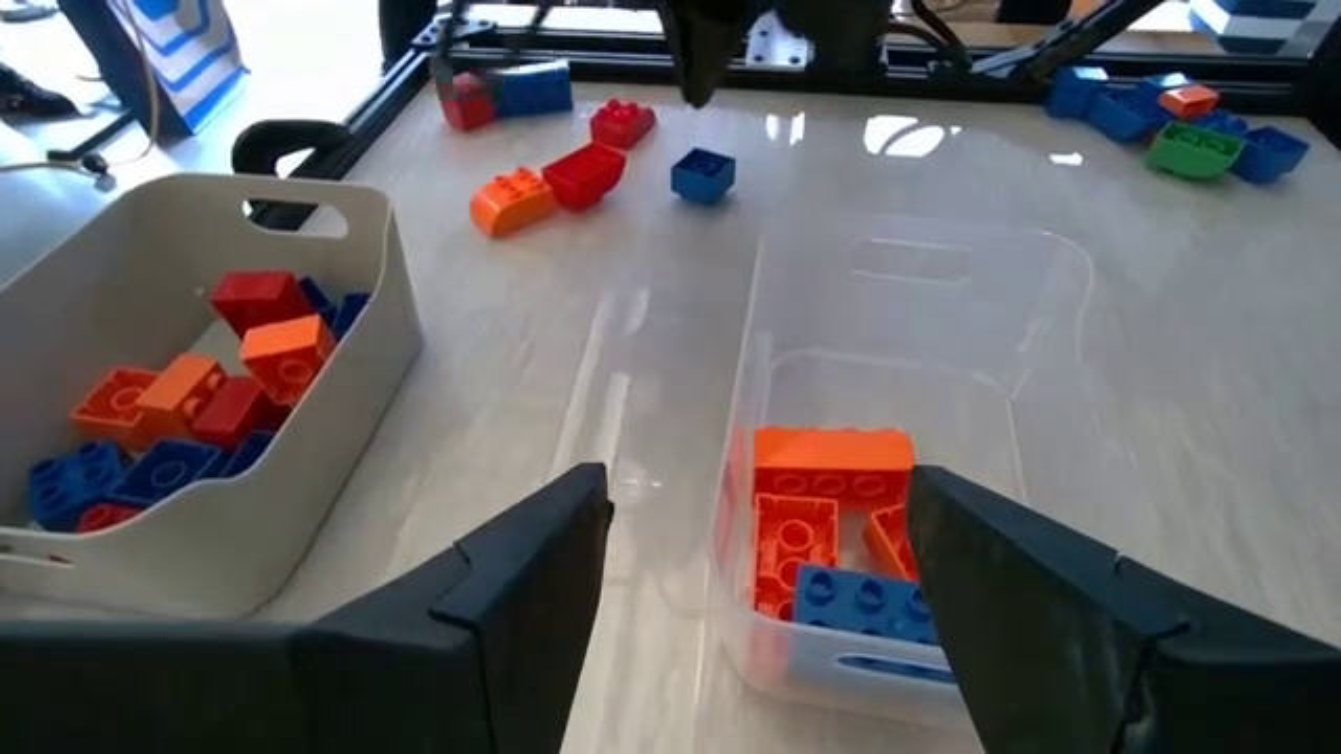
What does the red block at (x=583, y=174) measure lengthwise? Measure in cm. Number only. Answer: 5
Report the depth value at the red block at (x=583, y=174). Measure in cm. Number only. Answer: 44
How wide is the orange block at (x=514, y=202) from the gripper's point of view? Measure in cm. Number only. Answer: 4
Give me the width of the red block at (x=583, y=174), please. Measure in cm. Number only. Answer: 4
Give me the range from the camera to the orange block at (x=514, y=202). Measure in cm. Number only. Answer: 43
